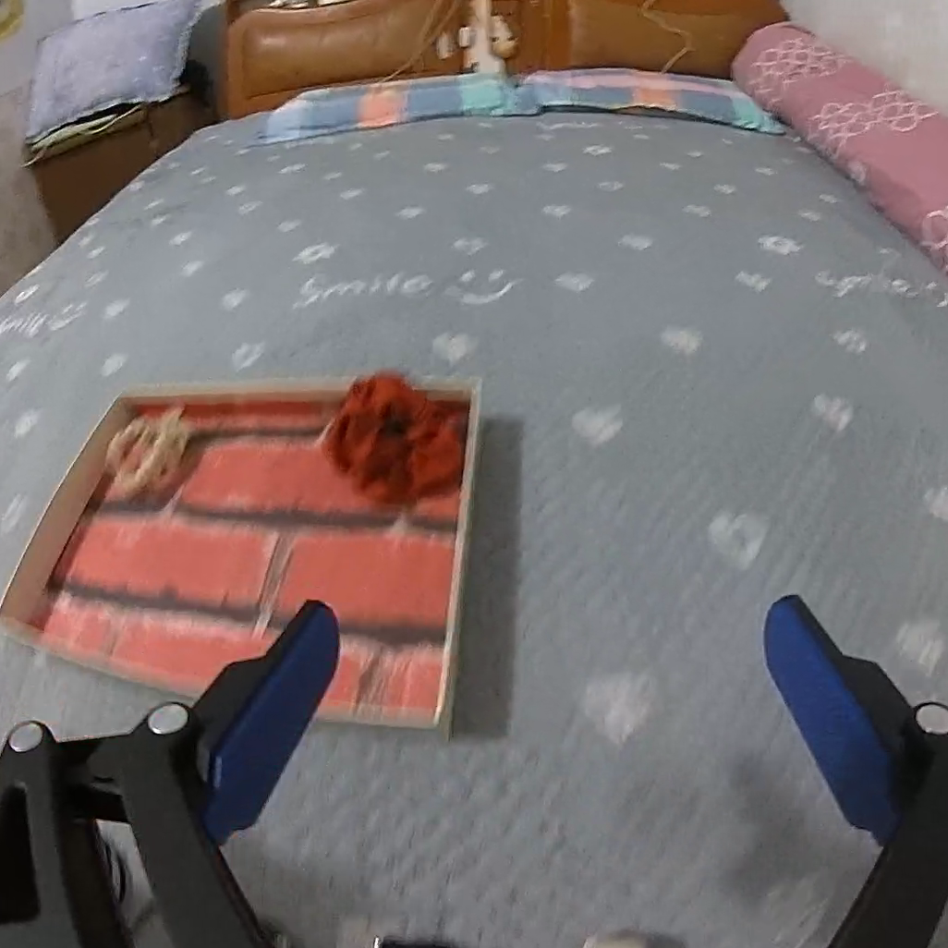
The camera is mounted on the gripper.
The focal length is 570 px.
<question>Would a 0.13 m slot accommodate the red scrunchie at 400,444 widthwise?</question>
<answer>Yes.</answer>
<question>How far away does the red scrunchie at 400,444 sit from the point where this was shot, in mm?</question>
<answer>357</answer>
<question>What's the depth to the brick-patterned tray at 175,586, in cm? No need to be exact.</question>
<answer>31</answer>
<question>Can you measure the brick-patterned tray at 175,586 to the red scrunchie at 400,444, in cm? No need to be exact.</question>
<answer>18</answer>
